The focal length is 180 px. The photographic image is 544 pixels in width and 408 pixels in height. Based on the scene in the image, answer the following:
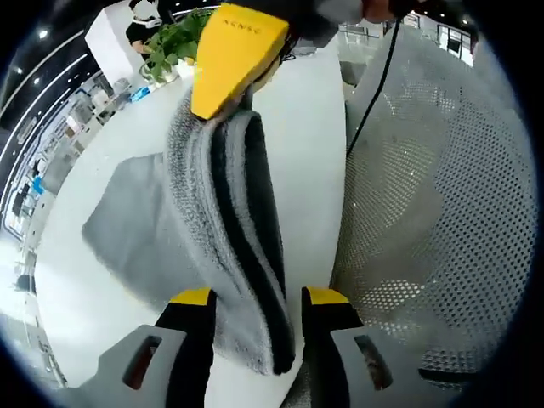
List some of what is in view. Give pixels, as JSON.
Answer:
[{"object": "potted plant", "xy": [174, 42]}]

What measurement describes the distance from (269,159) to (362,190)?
4.31 inches

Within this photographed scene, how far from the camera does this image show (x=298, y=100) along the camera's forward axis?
0.876 feet

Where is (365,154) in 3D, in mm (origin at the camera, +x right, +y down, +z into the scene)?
(115, -61, 179)

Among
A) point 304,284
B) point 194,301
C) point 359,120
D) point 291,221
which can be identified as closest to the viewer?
point 194,301

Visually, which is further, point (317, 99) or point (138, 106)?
point (138, 106)

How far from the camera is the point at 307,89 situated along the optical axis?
288 millimetres

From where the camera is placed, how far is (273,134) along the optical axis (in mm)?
228

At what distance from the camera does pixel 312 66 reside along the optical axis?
362mm

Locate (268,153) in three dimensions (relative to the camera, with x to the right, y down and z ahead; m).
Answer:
(0.003, -0.065, 0.212)

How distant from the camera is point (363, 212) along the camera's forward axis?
0.153 meters

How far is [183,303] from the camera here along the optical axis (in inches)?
2.99

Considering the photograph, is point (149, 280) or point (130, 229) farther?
point (130, 229)

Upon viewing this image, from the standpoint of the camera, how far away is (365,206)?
0.506ft

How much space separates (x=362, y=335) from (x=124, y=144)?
565 millimetres

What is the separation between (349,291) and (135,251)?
0.219 metres

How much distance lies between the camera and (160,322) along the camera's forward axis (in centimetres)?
5.7

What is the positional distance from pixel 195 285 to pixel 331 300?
10.6 cm
